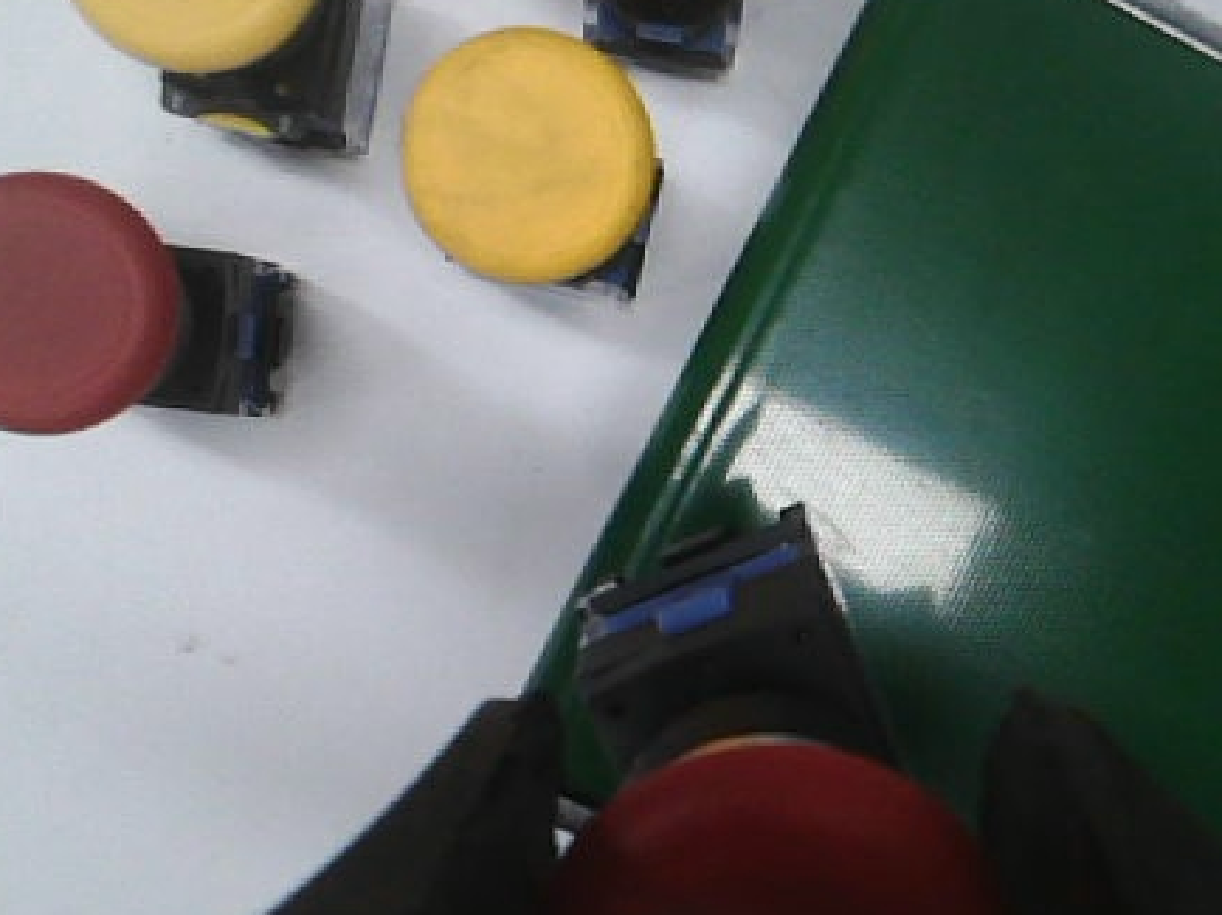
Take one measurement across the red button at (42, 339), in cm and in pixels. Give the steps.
Actual size ≈ 3.7 cm
Edges: (42, 173), (42, 432)
Size in the image = 432 − 173 = 259 px
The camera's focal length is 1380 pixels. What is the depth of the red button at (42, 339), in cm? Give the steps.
Distance = focal length × actual size ÷ size in the image = 1380 × 3.7 ÷ 259 = 19.7 cm
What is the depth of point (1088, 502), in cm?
22.3
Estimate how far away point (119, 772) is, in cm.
27.7
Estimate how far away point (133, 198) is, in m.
0.274
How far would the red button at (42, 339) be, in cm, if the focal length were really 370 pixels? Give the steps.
Distance = focal length × actual size ÷ size in the image = 370 × 3.7 ÷ 259 = 5.3 cm
